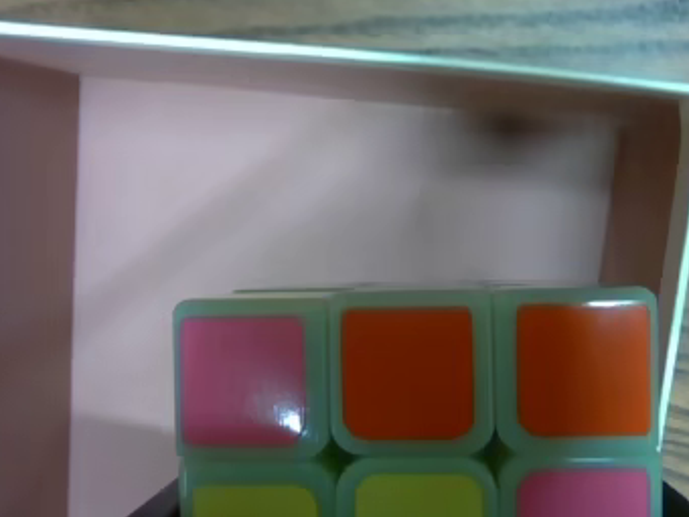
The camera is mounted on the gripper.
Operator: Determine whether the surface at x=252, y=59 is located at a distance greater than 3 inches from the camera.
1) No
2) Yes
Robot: 2)
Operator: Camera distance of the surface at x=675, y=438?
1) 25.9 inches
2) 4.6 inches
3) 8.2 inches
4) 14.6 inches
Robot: 3)
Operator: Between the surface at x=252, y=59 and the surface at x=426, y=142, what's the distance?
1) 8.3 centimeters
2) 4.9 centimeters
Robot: 1)
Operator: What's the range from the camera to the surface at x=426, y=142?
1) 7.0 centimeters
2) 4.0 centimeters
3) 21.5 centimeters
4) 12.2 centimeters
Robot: 3)
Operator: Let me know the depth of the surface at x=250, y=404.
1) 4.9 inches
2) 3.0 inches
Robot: 2)
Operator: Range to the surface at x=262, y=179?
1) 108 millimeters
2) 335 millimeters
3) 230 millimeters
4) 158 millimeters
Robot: 3)
